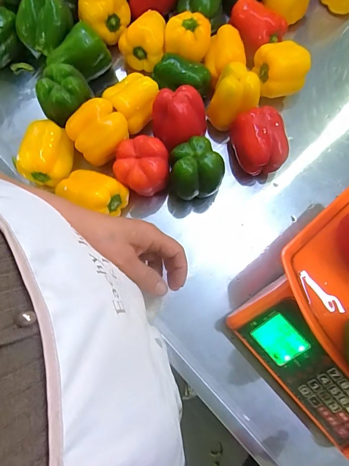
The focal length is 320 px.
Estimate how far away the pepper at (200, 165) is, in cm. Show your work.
Endpoints: (197, 136), (197, 198)
True size ~ 9.4 cm
Apparent size = 198 - 136 = 62 px
Depth = focal length * true size / apparent size = 320 * 9.4 / 62 = 48.5 cm
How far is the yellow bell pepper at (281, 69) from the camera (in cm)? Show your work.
Endpoints: (251, 69), (310, 69)
True size ~ 9.6 cm
Apparent size = 310 - 251 = 59 px
Depth = focal length * true size / apparent size = 320 * 9.6 / 59 = 52.1 cm
